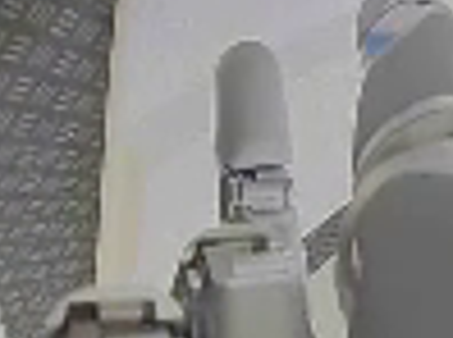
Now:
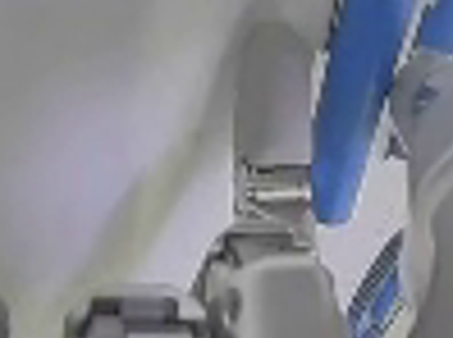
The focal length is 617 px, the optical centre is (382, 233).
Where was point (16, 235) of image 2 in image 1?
out of view
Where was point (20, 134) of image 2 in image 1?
out of view
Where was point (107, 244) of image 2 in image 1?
out of view
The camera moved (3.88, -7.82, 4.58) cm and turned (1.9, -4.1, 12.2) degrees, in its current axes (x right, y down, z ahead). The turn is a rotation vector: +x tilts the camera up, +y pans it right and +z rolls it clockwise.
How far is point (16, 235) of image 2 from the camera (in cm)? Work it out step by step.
In image 1: out of view, so can't triangulate
Depth by eye ≈ 9.2 cm
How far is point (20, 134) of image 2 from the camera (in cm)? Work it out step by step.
In image 1: out of view, so can't triangulate
Depth by eye ≈ 8.3 cm
